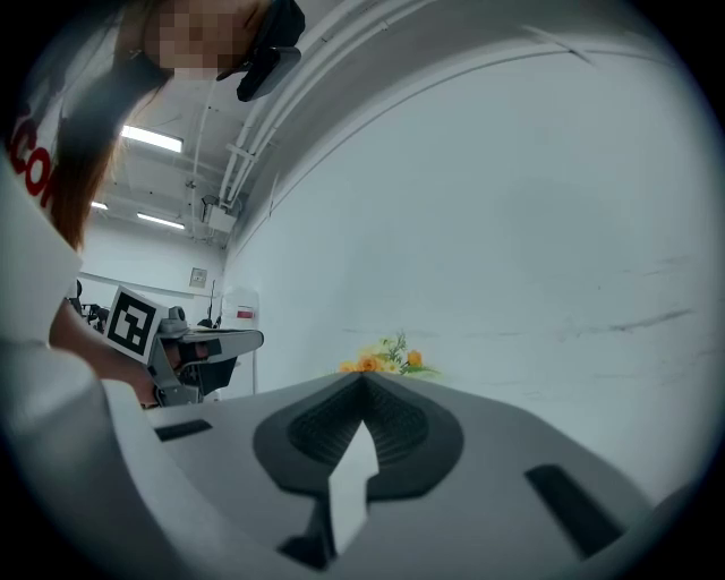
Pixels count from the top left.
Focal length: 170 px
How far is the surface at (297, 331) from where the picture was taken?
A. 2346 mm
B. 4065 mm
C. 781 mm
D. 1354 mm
C

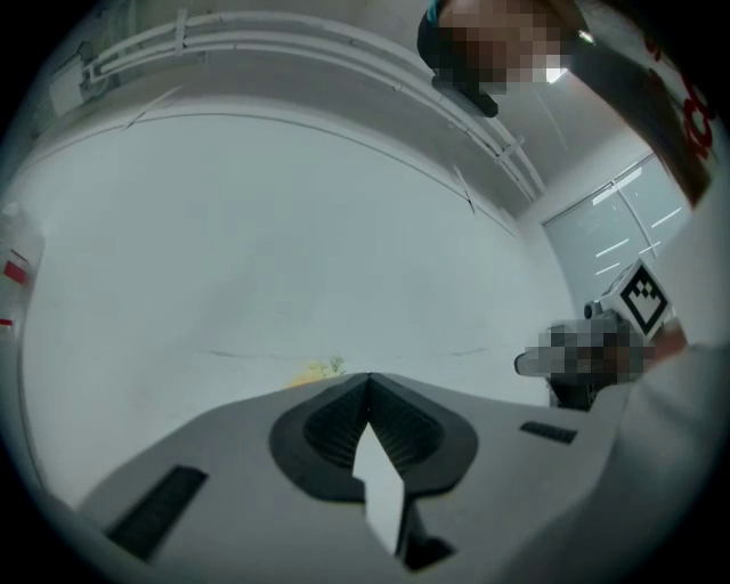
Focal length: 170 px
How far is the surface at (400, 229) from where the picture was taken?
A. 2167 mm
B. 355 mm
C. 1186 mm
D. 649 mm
D

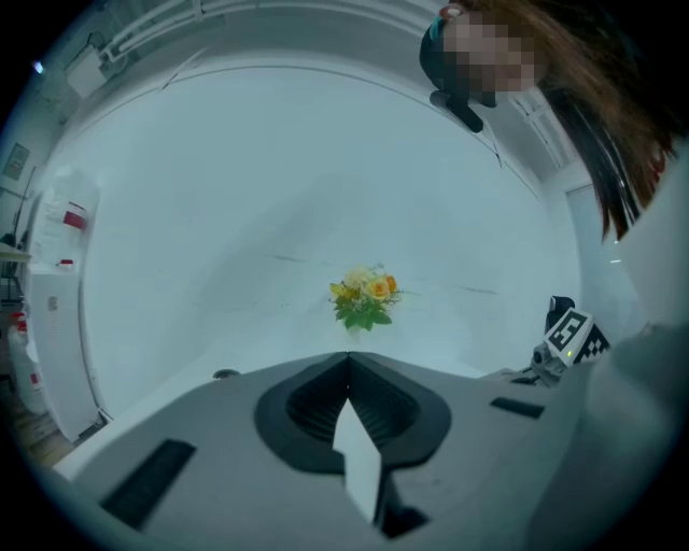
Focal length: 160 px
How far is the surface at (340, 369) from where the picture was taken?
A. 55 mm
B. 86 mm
B

